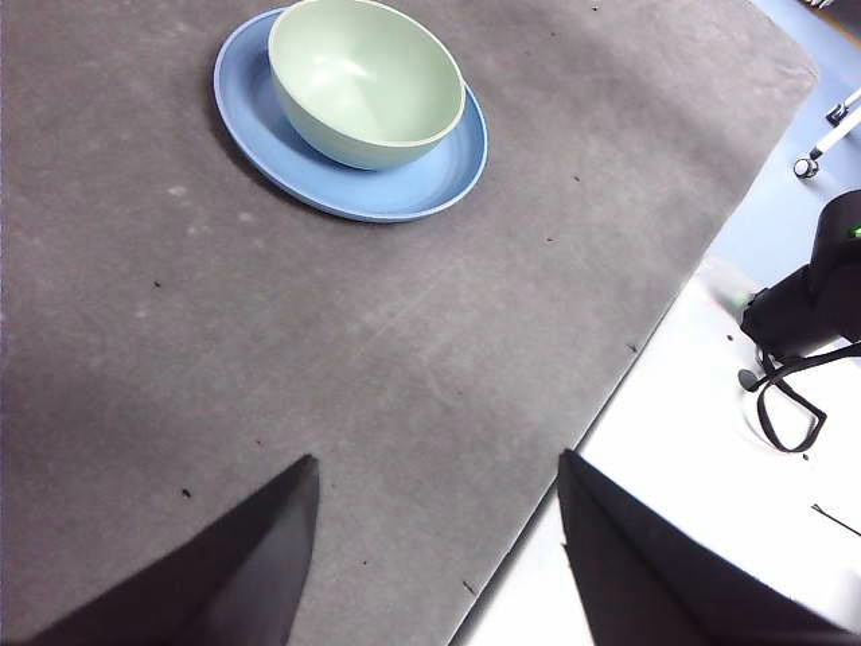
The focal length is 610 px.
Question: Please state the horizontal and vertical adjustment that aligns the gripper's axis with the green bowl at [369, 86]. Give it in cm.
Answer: Left by 5.8 centimetres, then up by 7.7 centimetres

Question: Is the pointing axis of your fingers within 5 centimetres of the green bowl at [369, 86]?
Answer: No

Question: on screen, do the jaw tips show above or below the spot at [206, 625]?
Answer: Above

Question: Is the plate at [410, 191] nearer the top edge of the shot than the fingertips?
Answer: Yes

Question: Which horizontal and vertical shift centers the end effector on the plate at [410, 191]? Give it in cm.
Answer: Left by 2.3 centimetres, then up by 0.4 centimetres

